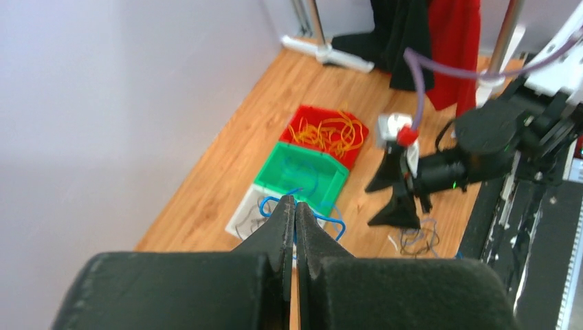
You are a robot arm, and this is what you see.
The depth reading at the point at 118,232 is 74 centimeters.
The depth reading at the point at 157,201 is 81 centimeters.
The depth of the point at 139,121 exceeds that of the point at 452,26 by 22 centimeters.
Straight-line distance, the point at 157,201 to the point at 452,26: 79 centimeters.
